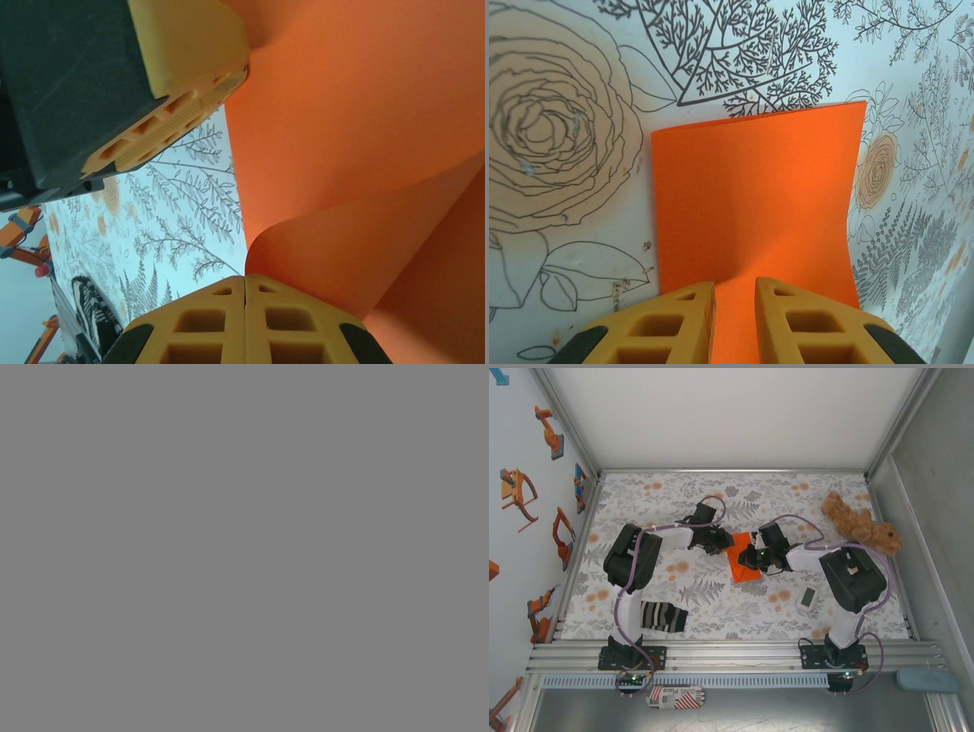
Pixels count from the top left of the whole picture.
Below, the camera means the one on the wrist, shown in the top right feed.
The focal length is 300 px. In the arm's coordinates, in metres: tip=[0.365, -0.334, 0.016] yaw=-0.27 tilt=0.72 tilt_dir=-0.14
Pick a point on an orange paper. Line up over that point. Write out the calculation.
Orange paper: at (753, 196)
Spot straight below the gripper: (725, 286)
Gap right in the image ≈ 0.011 m
Gap up in the image ≈ 0.029 m
Image right, in the arm's axes = (cos(yaw), sin(yaw)) = (cos(-0.27), sin(-0.27)) = (0.964, -0.267)
Image up, in the arm's axes = (-sin(yaw), cos(yaw)) = (0.267, 0.964)
Move = gap right × image right + gap up × image up = 0.011 × (0.964, -0.267) + 0.029 × (0.267, 0.964) = (0.018, 0.025) m
Goal = tip + move = (0.365, -0.334) + (0.018, 0.025) = (0.383, -0.309) m
Distance to move = √(0.018² + 0.025²) = 0.031 m
Already lined up (within 0.02 m)? 0.031 ≥ 0.02, so no
